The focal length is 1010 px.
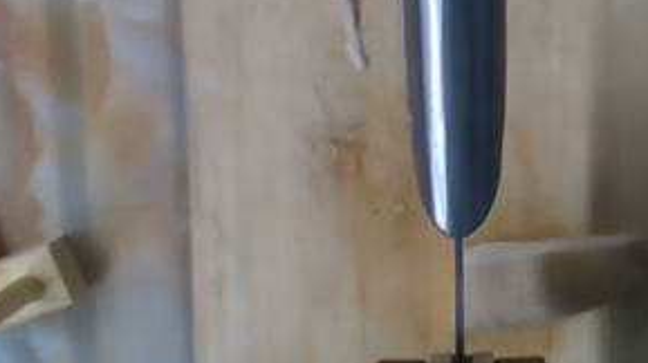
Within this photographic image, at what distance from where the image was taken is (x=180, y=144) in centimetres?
35.6

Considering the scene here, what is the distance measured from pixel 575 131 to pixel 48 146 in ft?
0.59

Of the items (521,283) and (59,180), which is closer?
(521,283)

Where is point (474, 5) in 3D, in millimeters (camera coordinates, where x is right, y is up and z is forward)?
(22, 26, 148)

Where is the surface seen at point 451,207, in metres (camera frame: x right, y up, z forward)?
(0.020, -0.004, 0.160)

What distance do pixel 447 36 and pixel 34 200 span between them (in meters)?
0.25

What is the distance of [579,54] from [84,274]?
0.19 metres

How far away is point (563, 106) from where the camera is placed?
31.4 centimetres

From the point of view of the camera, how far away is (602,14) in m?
0.31

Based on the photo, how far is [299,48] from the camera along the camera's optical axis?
32.5cm

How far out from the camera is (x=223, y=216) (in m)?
0.34

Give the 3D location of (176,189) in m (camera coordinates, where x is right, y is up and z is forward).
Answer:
(-0.050, -0.002, 0.360)

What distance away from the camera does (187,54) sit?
333 millimetres

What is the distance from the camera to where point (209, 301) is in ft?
1.15

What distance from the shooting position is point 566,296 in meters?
0.33

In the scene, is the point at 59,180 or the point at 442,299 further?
the point at 59,180

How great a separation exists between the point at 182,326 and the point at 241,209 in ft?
0.18

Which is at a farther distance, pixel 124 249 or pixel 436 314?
pixel 124 249

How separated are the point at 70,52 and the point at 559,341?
19.0 centimetres

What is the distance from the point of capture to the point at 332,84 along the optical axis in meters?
0.33

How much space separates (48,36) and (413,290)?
149 millimetres
